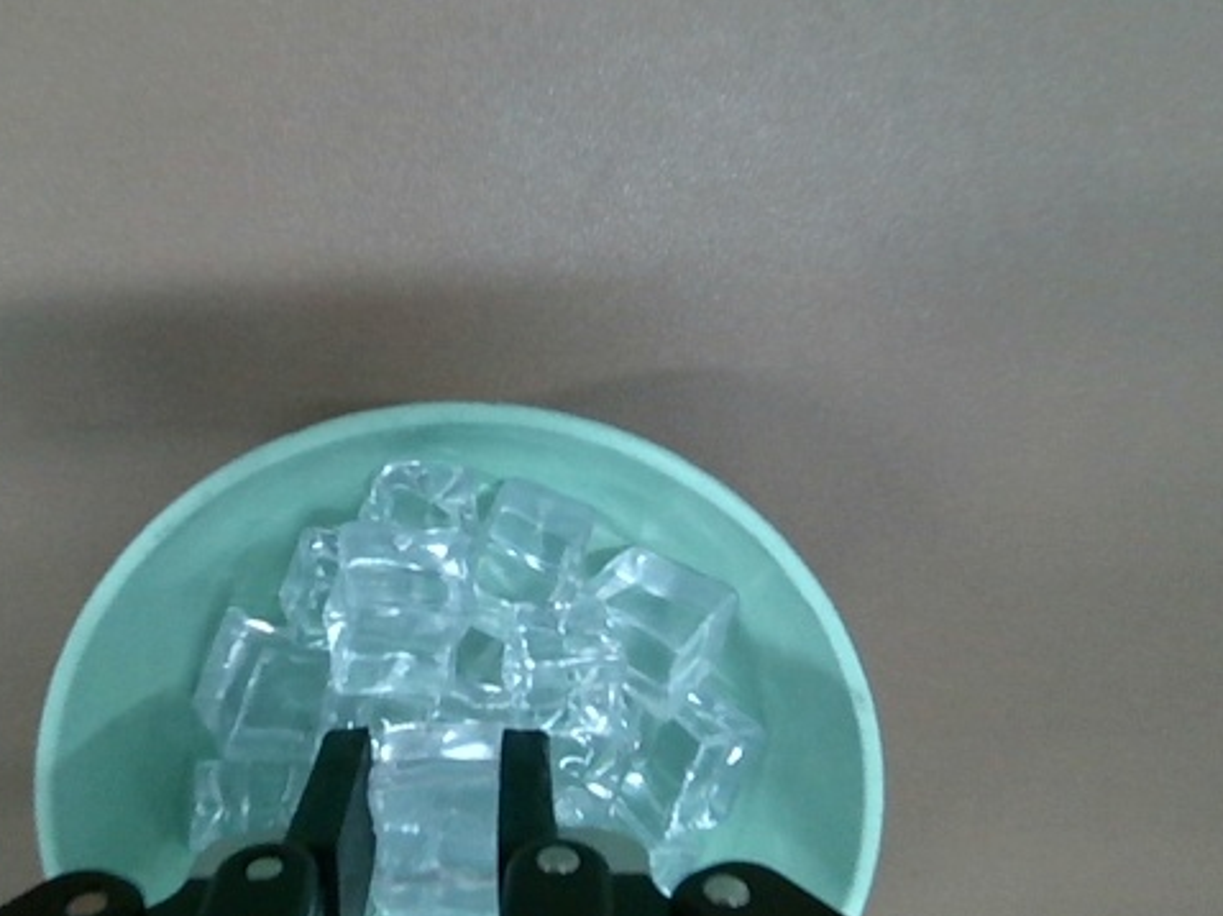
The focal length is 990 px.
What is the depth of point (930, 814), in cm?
21.7
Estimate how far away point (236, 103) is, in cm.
19.0
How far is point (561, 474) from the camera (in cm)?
18.1
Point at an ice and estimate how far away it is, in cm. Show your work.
Position in the image: (674, 612)
Endpoints: (606, 565), (709, 668)
Span in the image = sqrt((709 - 606)**2 + (668 - 565)**2) = 146 px
Real span ~ 2.7 cm
Distance from the camera = focal length * real span / span in the image = 990 * 2.7 / 146 = 18.3 cm
